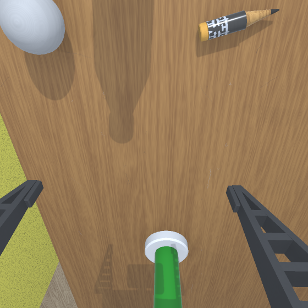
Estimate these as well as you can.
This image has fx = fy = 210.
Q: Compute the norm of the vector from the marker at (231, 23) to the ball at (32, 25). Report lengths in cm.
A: around 20.0 cm
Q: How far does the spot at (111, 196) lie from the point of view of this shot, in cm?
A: around 38.8 cm
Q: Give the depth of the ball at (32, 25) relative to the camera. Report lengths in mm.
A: around 201 mm
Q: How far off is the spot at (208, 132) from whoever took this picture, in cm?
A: around 31.7 cm
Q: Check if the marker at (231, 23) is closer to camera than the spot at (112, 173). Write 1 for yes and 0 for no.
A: 1
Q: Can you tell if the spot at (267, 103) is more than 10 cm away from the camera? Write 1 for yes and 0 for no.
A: 1
